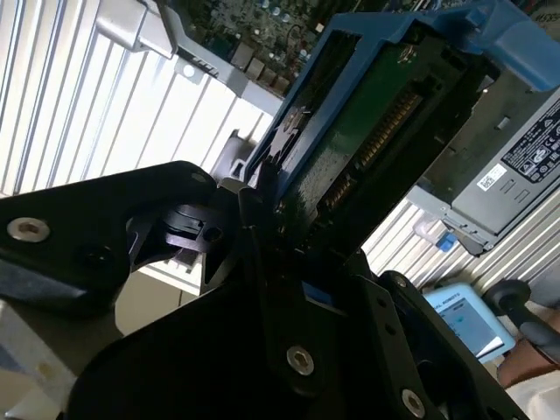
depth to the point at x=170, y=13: 27.3 cm.
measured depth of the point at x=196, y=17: 39.0 cm.
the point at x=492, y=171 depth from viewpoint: 32.0 cm.
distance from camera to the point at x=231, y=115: 46.5 cm.
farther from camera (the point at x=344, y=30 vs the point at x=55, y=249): The point at x=344, y=30.
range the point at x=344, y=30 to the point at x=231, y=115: 33.9 cm.
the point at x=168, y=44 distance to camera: 27.4 cm.
